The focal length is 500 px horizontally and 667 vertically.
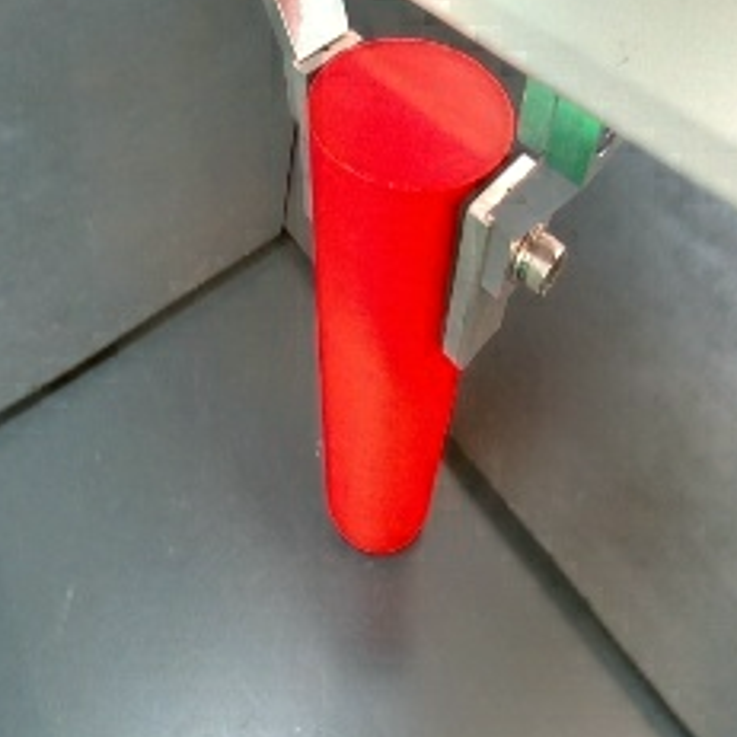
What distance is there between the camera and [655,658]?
201mm

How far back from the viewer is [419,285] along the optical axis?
12.5 centimetres

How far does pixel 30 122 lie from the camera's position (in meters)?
0.25

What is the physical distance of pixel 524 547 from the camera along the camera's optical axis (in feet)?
0.78

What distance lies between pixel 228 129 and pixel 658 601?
11.44 inches

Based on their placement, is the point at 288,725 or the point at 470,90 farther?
the point at 288,725

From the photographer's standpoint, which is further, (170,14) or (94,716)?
(170,14)

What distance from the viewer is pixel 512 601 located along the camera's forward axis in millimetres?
226

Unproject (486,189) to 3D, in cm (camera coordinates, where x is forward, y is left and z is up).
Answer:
(11.2, -2.6, 3.0)

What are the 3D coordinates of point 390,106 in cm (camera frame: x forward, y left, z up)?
(12.0, -0.5, 4.8)

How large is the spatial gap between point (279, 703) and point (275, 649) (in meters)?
0.02

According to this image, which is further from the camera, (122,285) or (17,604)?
(122,285)

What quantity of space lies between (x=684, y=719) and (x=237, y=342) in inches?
9.79

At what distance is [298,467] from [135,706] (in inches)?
4.05

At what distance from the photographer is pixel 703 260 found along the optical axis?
202 millimetres

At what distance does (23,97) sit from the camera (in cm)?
25.2

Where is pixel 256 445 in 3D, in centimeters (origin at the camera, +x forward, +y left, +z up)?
(26.0, 5.8, -3.0)

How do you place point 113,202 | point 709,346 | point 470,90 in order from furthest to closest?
point 113,202 > point 709,346 > point 470,90

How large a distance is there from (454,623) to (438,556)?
0.077ft

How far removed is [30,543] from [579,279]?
0.27 meters

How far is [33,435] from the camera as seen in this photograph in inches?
10.16

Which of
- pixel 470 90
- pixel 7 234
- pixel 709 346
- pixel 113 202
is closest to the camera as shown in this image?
pixel 470 90

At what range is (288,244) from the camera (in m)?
0.33
